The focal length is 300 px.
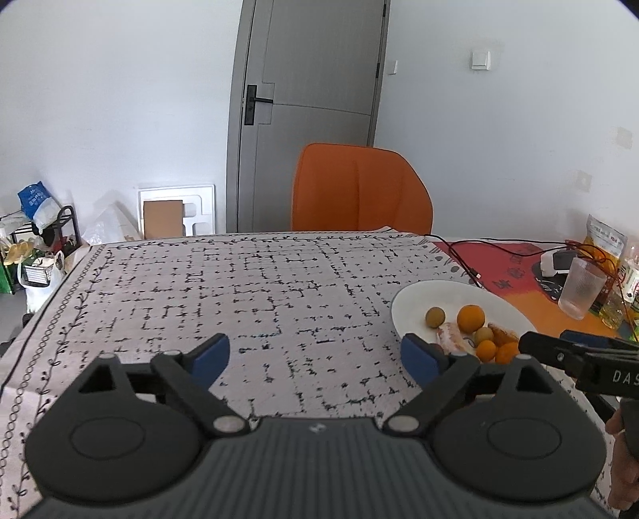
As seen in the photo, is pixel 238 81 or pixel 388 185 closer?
pixel 388 185

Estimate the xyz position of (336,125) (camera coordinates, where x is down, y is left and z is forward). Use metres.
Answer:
(-0.845, -0.111, 1.637)

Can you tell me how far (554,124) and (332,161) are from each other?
0.738 meters

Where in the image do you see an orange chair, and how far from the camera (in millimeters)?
(359,187), 876 millimeters

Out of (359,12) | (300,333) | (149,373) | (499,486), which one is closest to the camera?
(499,486)

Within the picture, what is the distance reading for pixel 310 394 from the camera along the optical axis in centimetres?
25.3

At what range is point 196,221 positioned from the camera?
1634 millimetres

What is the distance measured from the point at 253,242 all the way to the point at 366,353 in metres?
0.302

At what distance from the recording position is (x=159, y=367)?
0.080 m

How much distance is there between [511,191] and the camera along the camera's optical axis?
33.75 inches

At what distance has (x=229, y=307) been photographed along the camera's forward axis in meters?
0.343

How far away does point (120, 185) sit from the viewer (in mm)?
1405

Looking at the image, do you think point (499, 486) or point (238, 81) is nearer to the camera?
point (499, 486)

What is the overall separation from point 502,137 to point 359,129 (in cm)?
100.9

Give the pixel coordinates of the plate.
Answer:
[415,298]

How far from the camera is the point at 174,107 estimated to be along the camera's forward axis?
4.300ft

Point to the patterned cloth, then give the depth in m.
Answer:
(239, 288), 0.382 m

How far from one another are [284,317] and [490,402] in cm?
29.1

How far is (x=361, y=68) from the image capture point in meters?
1.496

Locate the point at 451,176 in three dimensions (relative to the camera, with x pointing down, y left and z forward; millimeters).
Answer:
(-391, -578, 1150)
